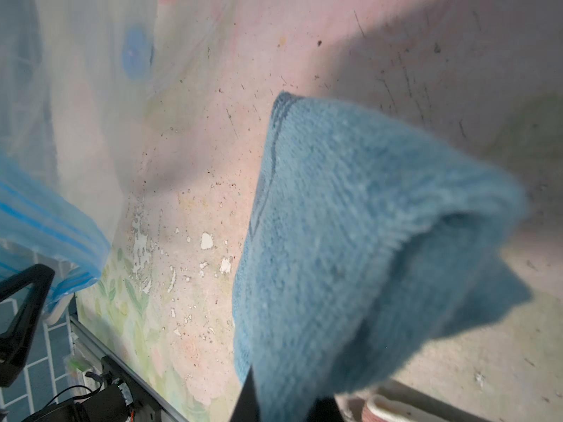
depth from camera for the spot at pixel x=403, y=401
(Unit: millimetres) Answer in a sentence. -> The spot at pixel x=403, y=401 is at a depth of 158 mm.
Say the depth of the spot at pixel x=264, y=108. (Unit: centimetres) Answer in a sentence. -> The distance between the lens and the spot at pixel x=264, y=108 is 20.0 cm.
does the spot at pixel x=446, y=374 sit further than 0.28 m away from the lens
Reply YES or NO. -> NO
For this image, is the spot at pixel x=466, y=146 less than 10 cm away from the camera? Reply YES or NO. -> NO
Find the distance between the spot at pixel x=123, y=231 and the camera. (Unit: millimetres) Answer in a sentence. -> Relative to the camera, the spot at pixel x=123, y=231 sits at a depth of 370 mm.
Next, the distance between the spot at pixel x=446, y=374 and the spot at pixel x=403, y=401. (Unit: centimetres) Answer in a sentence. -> The spot at pixel x=403, y=401 lies at a distance from the spot at pixel x=446, y=374 of about 3.7 cm.
